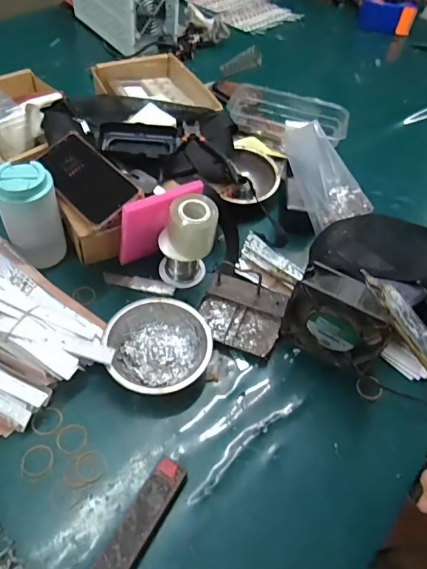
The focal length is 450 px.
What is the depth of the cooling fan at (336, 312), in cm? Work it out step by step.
Endpoints: (290, 297), (388, 341)
Real size ≈ 12.8 cm
Size in the image = √((388 − 290)² + (341 − 297)²) = 107 px
Distance = focal length × real size / size in the image = 450 × 12.8 / 107 = 53.8 cm
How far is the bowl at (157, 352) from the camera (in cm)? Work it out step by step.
Endpoints: (102, 343), (213, 343)
Real size ≈ 13.6 cm
Size in the image = 213 − 102 = 111 px
Distance = focal length × real size / size in the image = 450 × 13.6 / 111 = 55.1 cm
